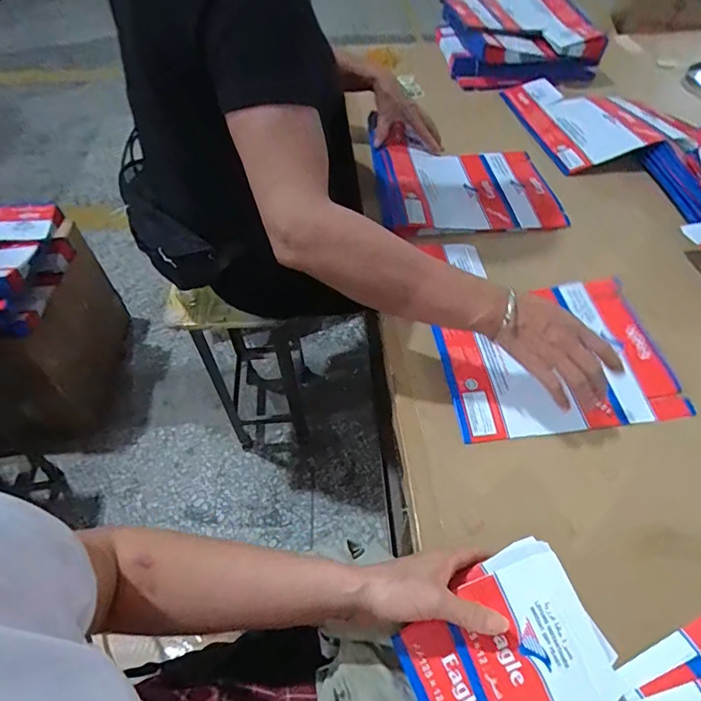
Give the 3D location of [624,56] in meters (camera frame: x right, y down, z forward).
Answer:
(0.707, -0.753, 1.218)

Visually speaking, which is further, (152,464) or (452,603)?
(152,464)

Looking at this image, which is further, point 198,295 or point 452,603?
point 198,295

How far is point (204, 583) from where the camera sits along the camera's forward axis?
13.79 inches

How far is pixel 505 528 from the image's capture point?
0.479m

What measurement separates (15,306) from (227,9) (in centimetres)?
77.7

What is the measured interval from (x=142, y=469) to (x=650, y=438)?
1193 millimetres

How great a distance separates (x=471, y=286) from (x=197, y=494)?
3.366 feet

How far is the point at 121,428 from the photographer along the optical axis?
52.64 inches

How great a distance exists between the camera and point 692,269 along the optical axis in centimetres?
71.2

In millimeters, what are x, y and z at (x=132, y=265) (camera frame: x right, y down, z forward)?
(-763, -295, 1705)

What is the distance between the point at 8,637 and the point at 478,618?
0.974 feet

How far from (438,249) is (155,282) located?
1.205 metres

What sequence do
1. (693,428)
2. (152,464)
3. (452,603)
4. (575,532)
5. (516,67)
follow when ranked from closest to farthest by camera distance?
(452,603), (575,532), (693,428), (516,67), (152,464)

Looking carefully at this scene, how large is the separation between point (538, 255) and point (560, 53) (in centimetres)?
60.2

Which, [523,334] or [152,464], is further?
[152,464]

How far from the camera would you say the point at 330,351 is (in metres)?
1.623

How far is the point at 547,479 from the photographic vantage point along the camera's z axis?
1.662 ft

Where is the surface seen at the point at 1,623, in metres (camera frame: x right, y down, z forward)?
(-0.128, 0.101, 0.173)

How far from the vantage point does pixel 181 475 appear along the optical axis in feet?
4.124

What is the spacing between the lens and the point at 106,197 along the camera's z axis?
208.2 centimetres

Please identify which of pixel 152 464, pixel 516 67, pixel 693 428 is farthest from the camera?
pixel 152 464

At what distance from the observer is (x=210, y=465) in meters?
1.286
